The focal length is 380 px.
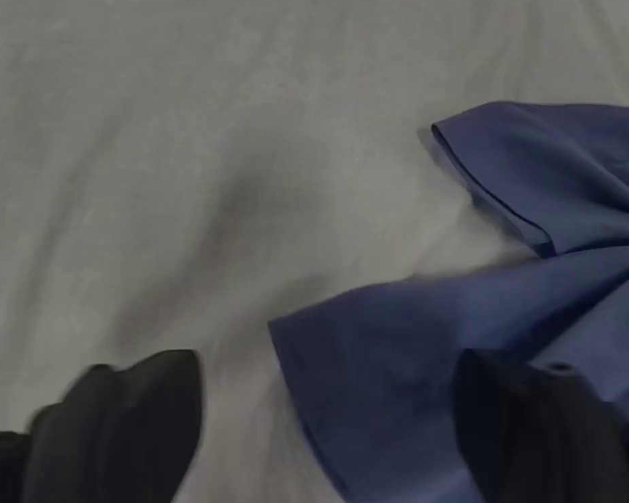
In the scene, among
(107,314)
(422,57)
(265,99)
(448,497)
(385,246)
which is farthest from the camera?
(422,57)

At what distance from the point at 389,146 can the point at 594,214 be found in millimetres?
115

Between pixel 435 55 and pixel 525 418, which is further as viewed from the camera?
pixel 435 55

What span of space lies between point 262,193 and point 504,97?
0.163 metres

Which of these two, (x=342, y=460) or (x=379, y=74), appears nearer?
(x=342, y=460)

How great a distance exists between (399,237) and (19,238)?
0.572 feet

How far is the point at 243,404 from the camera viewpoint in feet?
0.439

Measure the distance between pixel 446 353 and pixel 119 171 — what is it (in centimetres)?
16.4

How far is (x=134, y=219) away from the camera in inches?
6.13

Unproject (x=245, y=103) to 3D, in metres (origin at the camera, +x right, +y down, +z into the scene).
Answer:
(-0.036, -0.075, 0.184)

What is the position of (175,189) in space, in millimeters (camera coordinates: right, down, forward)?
(-62, -26, 163)

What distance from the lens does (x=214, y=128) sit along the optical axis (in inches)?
6.96

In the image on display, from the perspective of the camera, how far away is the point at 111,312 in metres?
0.140

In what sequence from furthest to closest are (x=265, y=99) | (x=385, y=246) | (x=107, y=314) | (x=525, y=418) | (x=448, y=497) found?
(x=265, y=99) > (x=385, y=246) > (x=107, y=314) > (x=448, y=497) > (x=525, y=418)

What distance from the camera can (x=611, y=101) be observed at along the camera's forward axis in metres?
0.225

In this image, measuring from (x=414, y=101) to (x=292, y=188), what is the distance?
90 mm

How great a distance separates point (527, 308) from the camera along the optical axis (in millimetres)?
154

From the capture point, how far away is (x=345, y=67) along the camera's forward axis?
0.661 ft

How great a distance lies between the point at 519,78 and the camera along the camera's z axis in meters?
0.216

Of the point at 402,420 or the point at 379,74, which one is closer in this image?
the point at 402,420

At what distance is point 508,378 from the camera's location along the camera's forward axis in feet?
0.284

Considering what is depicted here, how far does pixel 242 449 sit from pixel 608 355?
0.159 m

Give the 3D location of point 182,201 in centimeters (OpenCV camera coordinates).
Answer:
(-5.8, -2.1, 16.1)
